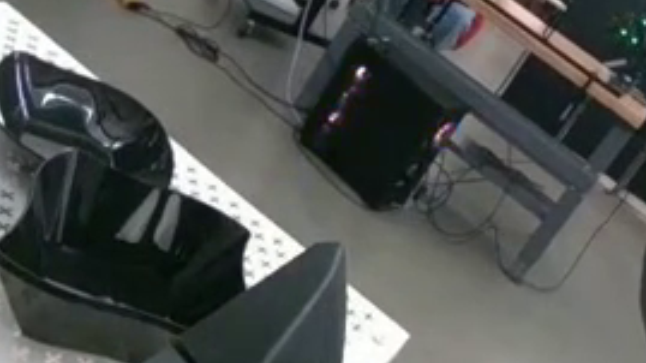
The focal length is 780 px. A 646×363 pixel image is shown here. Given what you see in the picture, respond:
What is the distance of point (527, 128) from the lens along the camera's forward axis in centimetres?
301.1

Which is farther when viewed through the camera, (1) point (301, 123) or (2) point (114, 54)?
(1) point (301, 123)

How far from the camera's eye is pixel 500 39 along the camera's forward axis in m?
3.226

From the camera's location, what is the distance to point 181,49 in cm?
335.5

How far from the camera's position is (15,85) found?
37.3cm

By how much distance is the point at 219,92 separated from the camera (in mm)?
3201

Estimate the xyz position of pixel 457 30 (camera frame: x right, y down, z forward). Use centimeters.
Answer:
(59.0, -65.7, 331.2)

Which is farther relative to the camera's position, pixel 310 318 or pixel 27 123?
pixel 27 123

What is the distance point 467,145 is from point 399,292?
930 mm

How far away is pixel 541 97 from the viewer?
3.166 metres

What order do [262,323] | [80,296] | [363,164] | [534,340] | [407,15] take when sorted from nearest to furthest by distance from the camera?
[262,323]
[80,296]
[534,340]
[363,164]
[407,15]

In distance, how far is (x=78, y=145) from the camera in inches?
14.61

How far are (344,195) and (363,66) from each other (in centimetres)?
51.9

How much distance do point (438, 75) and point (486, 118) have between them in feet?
0.842

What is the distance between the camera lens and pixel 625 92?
293.6 centimetres

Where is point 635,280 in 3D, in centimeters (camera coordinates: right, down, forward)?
(165.4, 52.5, 396.6)

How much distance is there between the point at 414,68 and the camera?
304.0cm

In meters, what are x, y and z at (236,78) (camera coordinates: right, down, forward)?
(-0.357, -0.446, 3.405)

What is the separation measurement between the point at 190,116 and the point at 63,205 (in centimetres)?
260.7

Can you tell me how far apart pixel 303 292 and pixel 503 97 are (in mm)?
3210

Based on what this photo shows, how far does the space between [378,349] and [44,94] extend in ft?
0.667

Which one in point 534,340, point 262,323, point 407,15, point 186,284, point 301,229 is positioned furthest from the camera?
point 407,15
